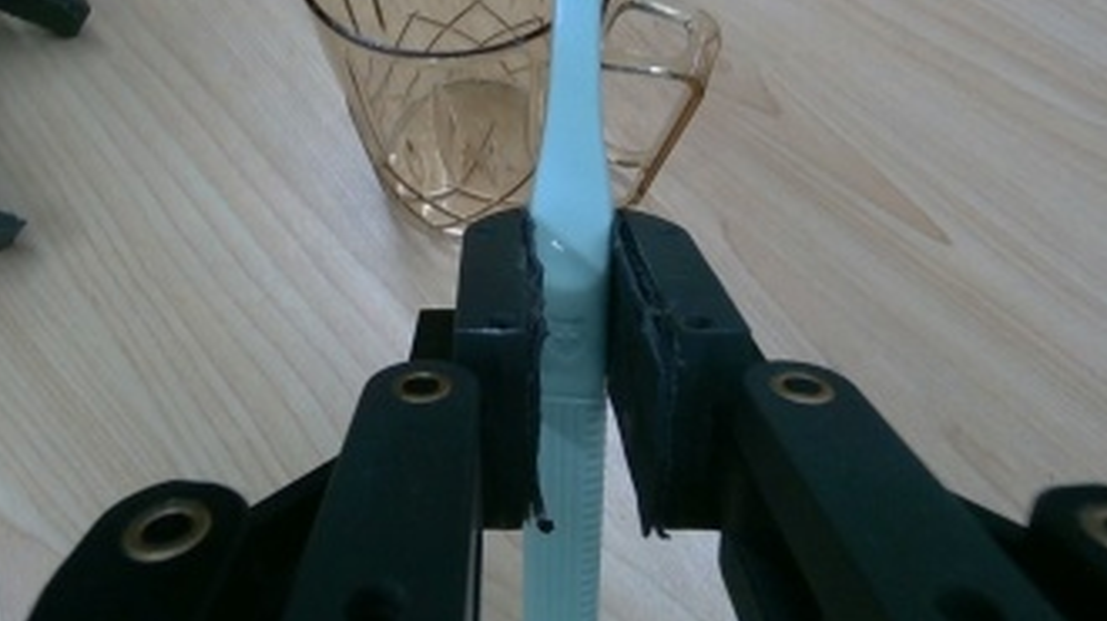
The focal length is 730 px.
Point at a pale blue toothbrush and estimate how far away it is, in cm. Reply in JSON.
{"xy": [571, 182], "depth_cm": 10.0}
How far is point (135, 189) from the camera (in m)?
0.26
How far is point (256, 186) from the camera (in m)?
0.26
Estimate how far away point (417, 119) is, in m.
0.18
